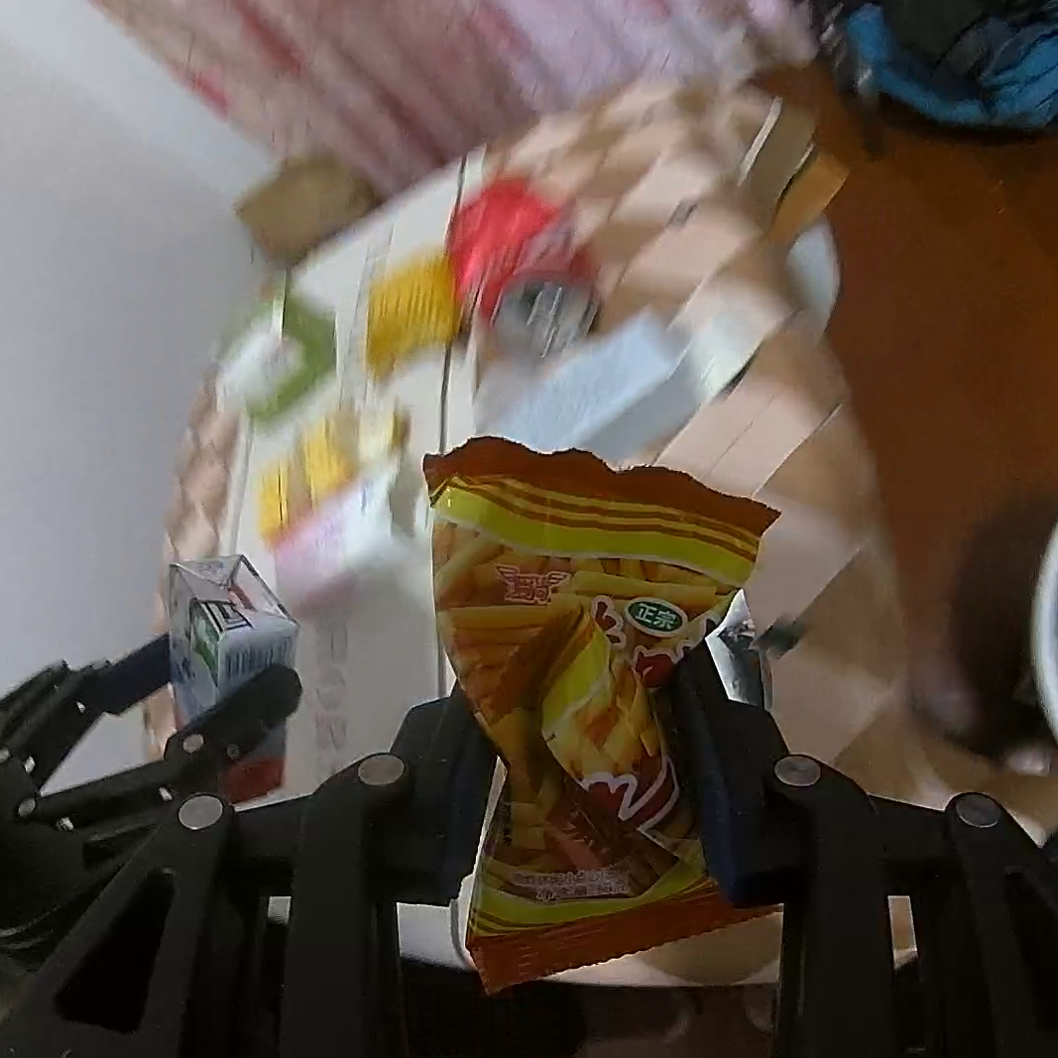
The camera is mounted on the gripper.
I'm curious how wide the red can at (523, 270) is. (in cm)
Around 6.7 cm.
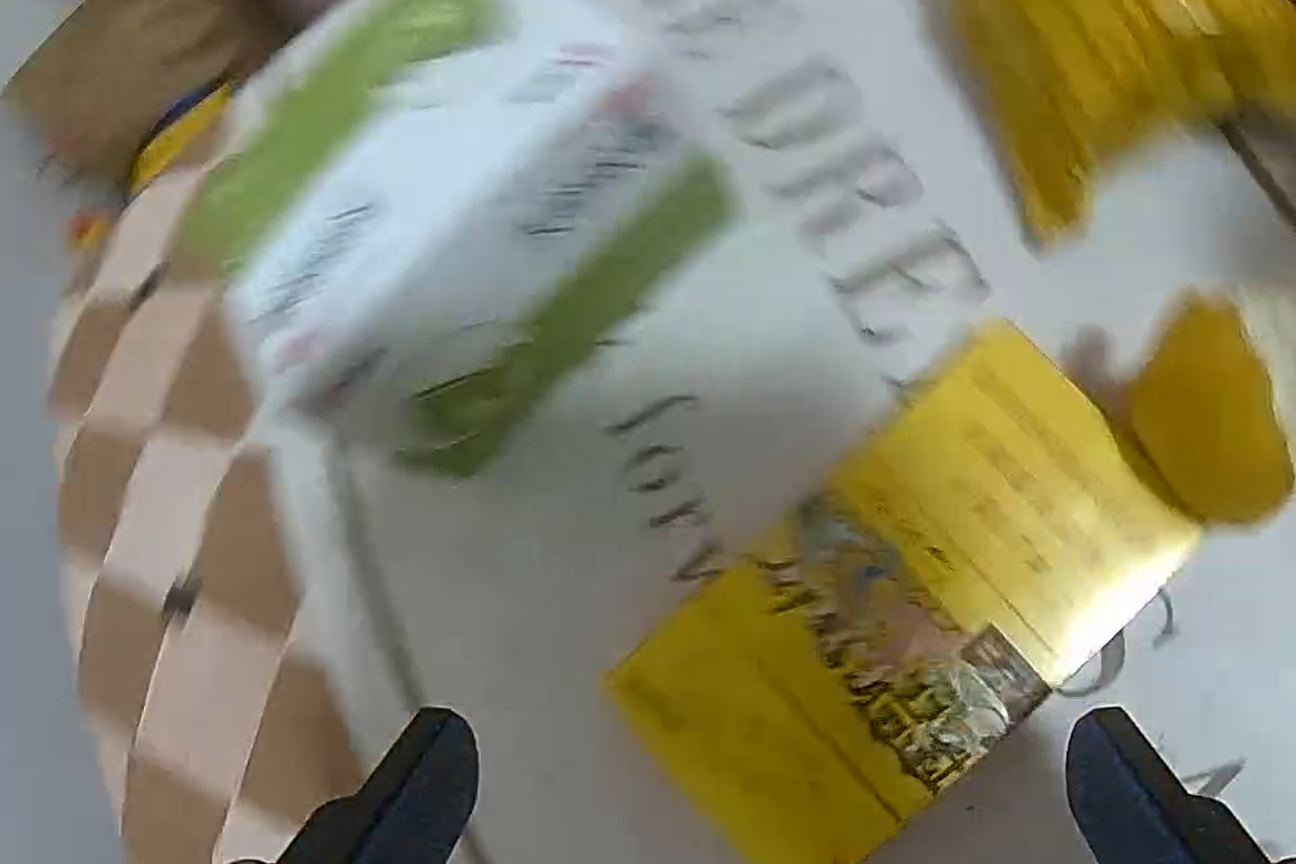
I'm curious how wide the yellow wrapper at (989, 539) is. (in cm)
Around 4.7 cm.
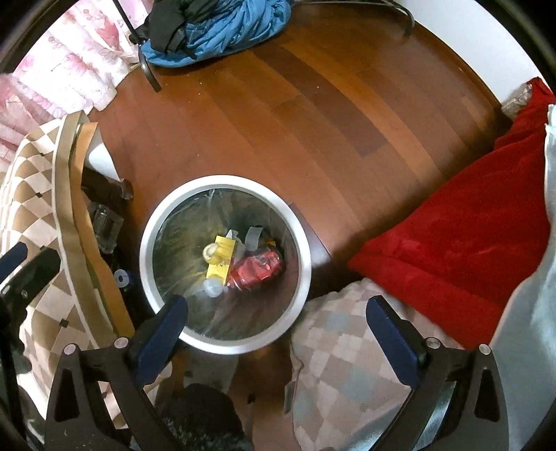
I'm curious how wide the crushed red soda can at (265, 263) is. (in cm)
Around 6.2 cm.
